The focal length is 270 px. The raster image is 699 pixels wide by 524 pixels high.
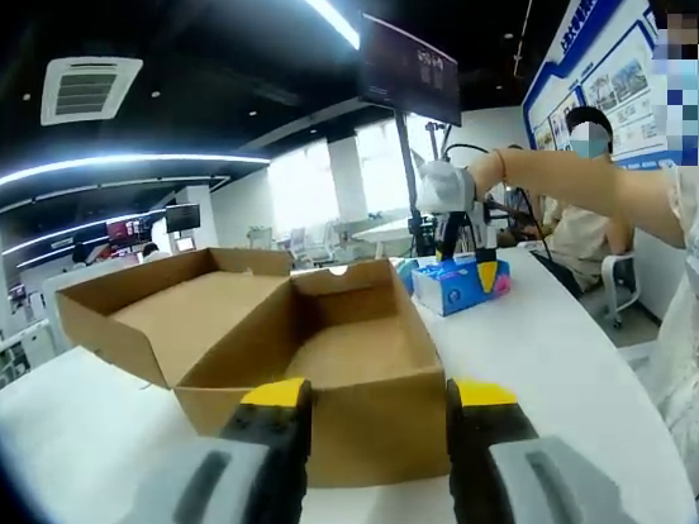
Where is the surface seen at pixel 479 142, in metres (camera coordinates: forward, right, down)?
(3.524, 1.998, -1.901)

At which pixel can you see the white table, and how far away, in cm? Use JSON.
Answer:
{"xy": [557, 375], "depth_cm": 16.8}

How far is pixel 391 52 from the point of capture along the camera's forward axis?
2.215 ft

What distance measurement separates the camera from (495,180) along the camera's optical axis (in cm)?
34.3

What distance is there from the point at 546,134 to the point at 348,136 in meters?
3.243

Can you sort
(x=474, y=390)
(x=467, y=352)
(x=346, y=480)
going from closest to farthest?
(x=474, y=390)
(x=346, y=480)
(x=467, y=352)

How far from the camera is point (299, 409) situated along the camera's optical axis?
87mm

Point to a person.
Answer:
(679, 370)

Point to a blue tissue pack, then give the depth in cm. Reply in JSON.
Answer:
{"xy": [453, 285], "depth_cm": 35.7}

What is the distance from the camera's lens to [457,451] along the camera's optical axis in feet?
0.221

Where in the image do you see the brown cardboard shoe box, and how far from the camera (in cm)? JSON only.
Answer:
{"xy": [329, 363], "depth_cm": 28.8}

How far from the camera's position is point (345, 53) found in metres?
2.317

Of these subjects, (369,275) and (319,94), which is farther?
(319,94)

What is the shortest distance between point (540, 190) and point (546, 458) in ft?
1.344

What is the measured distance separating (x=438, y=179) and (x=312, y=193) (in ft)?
15.531

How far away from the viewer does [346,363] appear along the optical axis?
0.278 metres

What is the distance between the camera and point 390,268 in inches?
14.98

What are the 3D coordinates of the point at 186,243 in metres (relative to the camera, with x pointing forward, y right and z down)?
(3.130, -2.220, -0.252)

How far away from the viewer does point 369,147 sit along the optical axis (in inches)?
170.49

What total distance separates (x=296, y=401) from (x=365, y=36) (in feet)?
3.017

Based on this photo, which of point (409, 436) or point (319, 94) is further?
point (319, 94)
